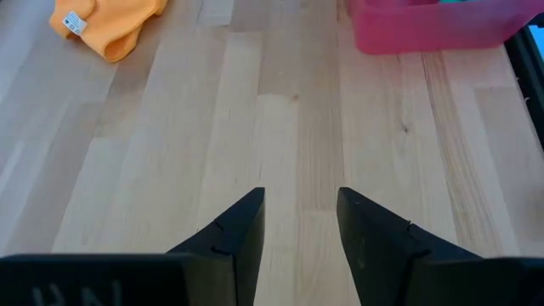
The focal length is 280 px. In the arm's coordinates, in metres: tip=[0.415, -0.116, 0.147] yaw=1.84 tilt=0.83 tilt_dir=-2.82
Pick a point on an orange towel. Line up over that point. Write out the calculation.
Orange towel: pixel (114, 17)
Going straight down, the gripper lands at: (297, 256)
Error right in the image ≈ -0.227 m
Error up in the image ≈ 0.295 m
Image right, in the arm's axes = (cos(yaw), sin(yaw)) = (cos(1.84), sin(1.84)) = (-0.266, 0.964)
Image up, in the arm's axes = (-sin(yaw), cos(yaw)) = (-0.964, -0.266)
Move = error right × image right + error up × image up = -0.227 × (-0.266, 0.964) + 0.295 × (-0.964, -0.266) = (-0.224, -0.297) m
New position = tip + move = (0.415, -0.116) + (-0.224, -0.297) = (0.191, -0.413) m
Distance to move = √((-0.224)² + (-0.297)²) = 0.372 m
Lined up before moving (within 0.02 m)? 0.372 ≥ 0.02, so no
